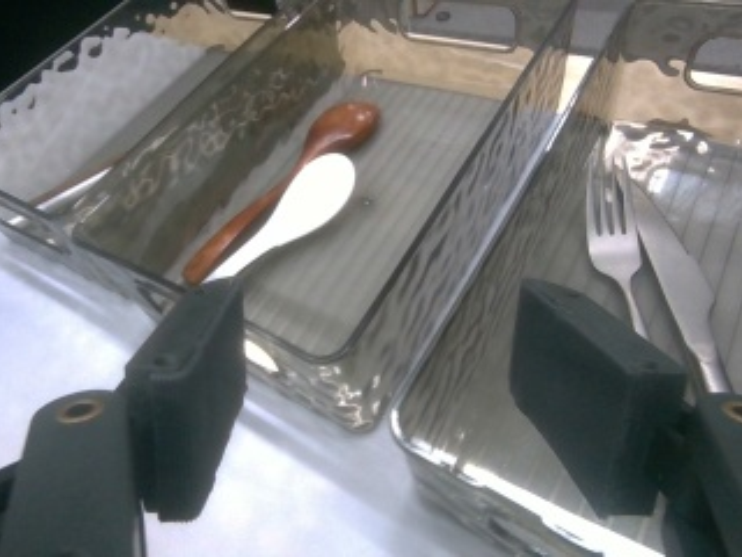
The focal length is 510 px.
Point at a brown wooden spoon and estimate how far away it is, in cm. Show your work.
Pixel: (342, 128)
Edge pixels: (190, 258), (370, 104)
Size in pixels = sqrt((370 - 190)**2 + (258 - 104)**2) = 237 px
Physical size ~ 16.2 cm
Distance from the camera = focal length * physical size / size in pixels = 510 * 16.2 / 237 = 34.9 cm
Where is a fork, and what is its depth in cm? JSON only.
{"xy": [610, 244], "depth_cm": 25.4}
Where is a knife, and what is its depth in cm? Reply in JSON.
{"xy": [687, 291], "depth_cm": 23.0}
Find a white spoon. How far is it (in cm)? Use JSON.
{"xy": [318, 191], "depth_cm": 30.0}
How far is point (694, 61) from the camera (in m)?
0.262
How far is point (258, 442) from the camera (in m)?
0.238
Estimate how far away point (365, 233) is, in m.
0.299
